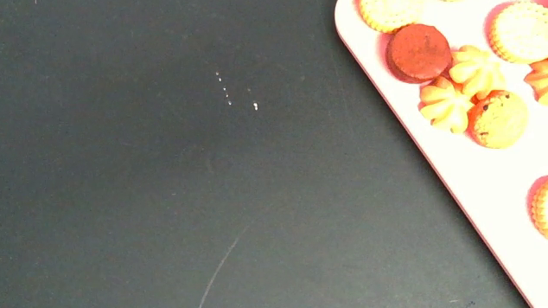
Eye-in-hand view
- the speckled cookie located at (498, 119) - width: 3.5 cm
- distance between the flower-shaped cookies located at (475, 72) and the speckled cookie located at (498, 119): 3.6 cm
